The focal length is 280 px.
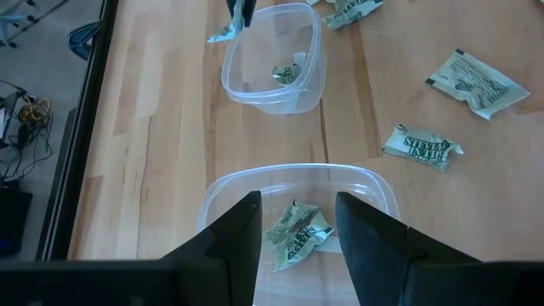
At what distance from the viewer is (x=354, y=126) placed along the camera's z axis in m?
0.231

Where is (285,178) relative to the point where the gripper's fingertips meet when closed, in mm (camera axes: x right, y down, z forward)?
(0, 2, 137)

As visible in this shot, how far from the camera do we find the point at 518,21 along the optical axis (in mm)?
197

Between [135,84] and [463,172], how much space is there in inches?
16.10

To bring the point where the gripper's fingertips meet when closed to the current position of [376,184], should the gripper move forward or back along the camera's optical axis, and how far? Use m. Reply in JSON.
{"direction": "forward", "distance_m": 0.100}

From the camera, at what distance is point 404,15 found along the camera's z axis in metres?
0.239

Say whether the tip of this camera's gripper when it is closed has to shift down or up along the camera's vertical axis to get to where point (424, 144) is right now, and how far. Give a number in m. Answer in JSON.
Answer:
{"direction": "up", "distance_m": 0.027}

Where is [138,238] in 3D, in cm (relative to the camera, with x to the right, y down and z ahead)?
(-15.4, 9.4, 30.9)

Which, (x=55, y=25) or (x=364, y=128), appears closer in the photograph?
(x=364, y=128)

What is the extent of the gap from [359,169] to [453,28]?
135 millimetres

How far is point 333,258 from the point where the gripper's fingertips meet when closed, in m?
0.120

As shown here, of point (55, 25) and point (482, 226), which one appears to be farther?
point (55, 25)

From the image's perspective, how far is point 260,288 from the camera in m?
0.225

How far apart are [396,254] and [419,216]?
150 mm

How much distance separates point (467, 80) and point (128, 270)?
23.7cm

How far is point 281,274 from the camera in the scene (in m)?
0.221

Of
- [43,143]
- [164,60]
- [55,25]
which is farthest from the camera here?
[55,25]

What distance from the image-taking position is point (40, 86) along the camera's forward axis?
8.627 ft

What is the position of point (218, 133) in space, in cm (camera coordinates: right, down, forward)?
(-6.0, -2.4, 29.8)

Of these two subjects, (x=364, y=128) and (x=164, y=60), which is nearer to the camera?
(x=364, y=128)

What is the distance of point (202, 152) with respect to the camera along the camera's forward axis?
0.302 meters

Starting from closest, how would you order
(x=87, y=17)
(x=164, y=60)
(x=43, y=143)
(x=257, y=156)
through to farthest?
(x=257, y=156), (x=164, y=60), (x=43, y=143), (x=87, y=17)

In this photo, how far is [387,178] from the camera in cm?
20.8

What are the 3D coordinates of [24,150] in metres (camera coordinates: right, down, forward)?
(-2.209, -0.042, 2.405)

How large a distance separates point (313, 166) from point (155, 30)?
1.149ft

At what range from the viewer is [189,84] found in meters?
0.344

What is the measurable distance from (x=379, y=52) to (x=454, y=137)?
97 millimetres
